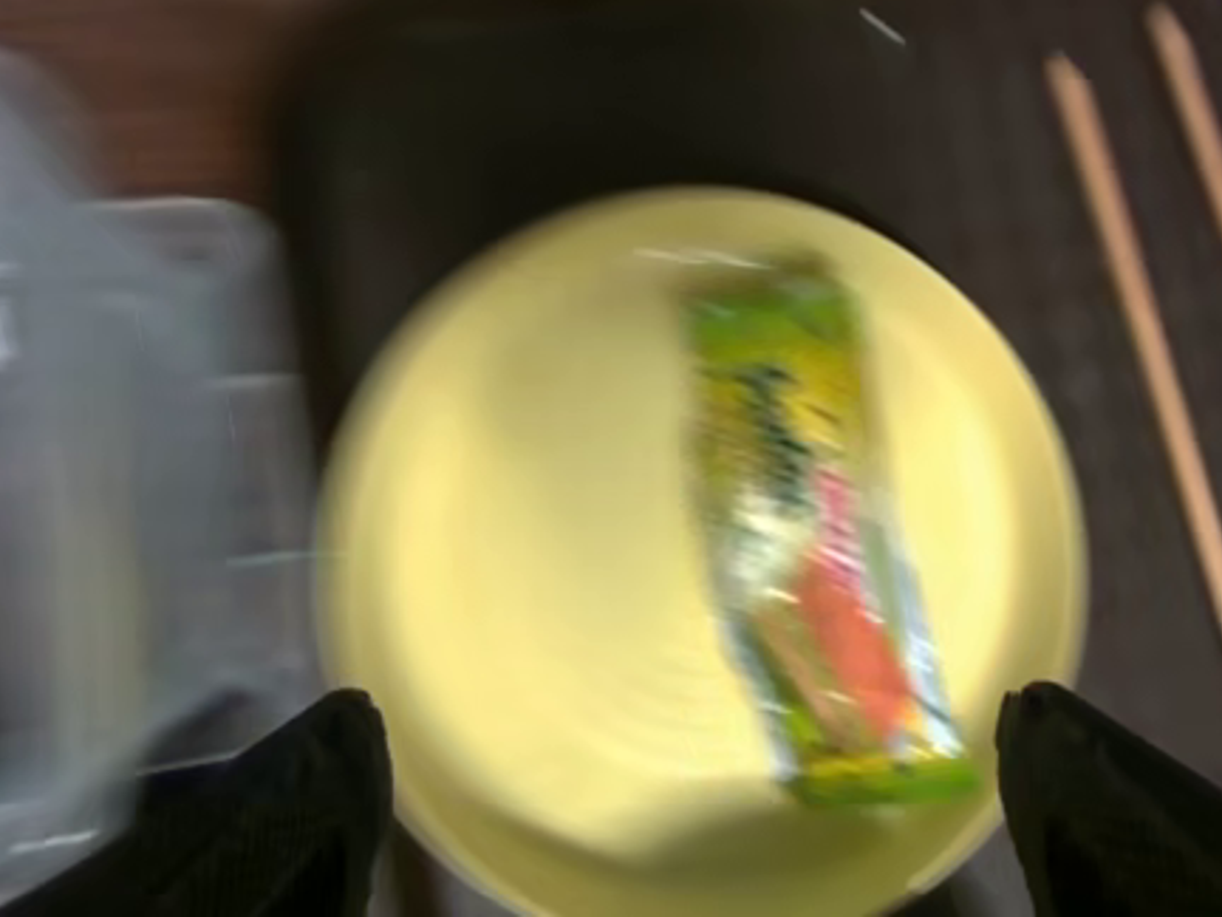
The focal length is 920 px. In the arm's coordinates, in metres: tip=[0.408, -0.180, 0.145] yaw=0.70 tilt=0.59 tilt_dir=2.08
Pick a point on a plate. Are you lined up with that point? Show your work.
Plate: at (519, 618)
Spot straight below the gripper: (607, 608)
Error right in the image ≈ -0.023 m
Error up in the image ≈ -0.002 m
Image right, in the arm's axes = (cos(yaw), sin(yaw)) = (cos(0.70), sin(0.70)) = (0.765, 0.644)
Image up, in the arm's axes = (-sin(yaw), cos(yaw)) = (-0.644, 0.765)
Move = error right × image right + error up × image up = -0.023 × (0.765, 0.644) + (-0.002) × (-0.644, 0.765) = (-0.016, -0.016) m
Goal = tip + move = (0.408, -0.180) + (-0.016, -0.016) = (0.392, -0.196) m
Length of the move = √((-0.016)² + (-0.016)²) = 0.023 m
Lined up (within 0.02 m)? 0.023 ≥ 0.02, so no
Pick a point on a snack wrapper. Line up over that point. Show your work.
Snack wrapper: at (813, 581)
Spot straight below the gripper: (607, 608)
Error right in the image ≈ 0.051 m
Error up in the image ≈ 0.008 m
Image right, in the arm's axes = (cos(yaw), sin(yaw)) = (cos(0.70), sin(0.70)) = (0.765, 0.644)
Image up, in the arm's axes = (-sin(yaw), cos(yaw)) = (-0.644, 0.765)
Move = error right × image right + error up × image up = 0.051 × (0.765, 0.644) + 0.008 × (-0.644, 0.765) = (0.034, 0.039) m
Goal = tip + move = (0.408, -0.180) + (0.034, 0.039) = (0.442, -0.141) m
Length of the move = √(0.034² + 0.039²) = 0.052 m
Lined up to begin with (within 0.02 m)? 0.052 ≥ 0.02, so no
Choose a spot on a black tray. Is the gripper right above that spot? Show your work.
Black tray: at (801, 58)
Spot straight below the gripper: (607, 608)
Error right in the image ≈ 0.050 m
Error up in the image ≈ 0.151 m
Image right, in the arm's axes = (cos(yaw), sin(yaw)) = (cos(0.70), sin(0.70)) = (0.765, 0.644)
Image up, in the arm's axes = (-sin(yaw), cos(yaw)) = (-0.644, 0.765)
Move = error right × image right + error up × image up = 0.050 × (0.765, 0.644) + 0.151 × (-0.644, 0.765) = (-0.059, 0.148) m
Goal = tip + move = (0.408, -0.180) + (-0.059, 0.148) = (0.349, -0.032) m
Length of the move = √((-0.059)² + 0.148²) = 0.159 m
Lined up (within 0.02 m)? 0.159 ≥ 0.02, so no
